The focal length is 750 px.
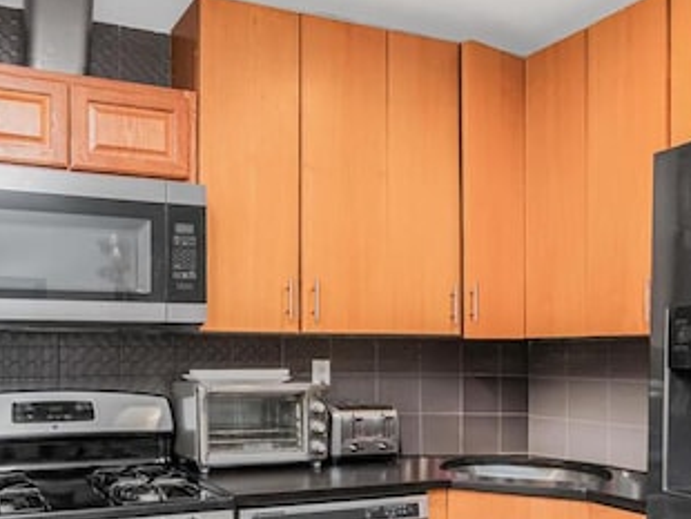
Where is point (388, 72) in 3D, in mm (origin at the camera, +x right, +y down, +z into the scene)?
(130, -616, 2642)

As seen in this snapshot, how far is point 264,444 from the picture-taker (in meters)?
2.33

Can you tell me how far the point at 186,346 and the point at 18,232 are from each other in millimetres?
742

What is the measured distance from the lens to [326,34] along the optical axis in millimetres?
2538

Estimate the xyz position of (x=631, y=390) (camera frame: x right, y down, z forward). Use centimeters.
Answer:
(97, 46, 269)

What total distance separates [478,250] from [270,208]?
2.57 feet

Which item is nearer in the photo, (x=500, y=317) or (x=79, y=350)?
(x=79, y=350)

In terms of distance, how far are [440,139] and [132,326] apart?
1.26 m

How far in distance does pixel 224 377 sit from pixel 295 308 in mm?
324

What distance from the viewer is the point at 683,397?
5.77 ft

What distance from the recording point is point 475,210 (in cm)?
274

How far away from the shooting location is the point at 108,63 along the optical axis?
95.9 inches

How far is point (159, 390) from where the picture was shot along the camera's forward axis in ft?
7.94

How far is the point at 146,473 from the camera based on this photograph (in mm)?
2130

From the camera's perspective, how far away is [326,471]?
2.33 metres

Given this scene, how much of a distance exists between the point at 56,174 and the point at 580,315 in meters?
1.69

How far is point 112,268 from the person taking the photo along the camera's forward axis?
2.10 metres

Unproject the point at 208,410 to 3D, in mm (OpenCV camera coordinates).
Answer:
(-429, 472, 2259)

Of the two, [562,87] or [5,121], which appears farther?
[562,87]

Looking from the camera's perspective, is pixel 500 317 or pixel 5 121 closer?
pixel 5 121

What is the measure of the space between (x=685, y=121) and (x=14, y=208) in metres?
1.89
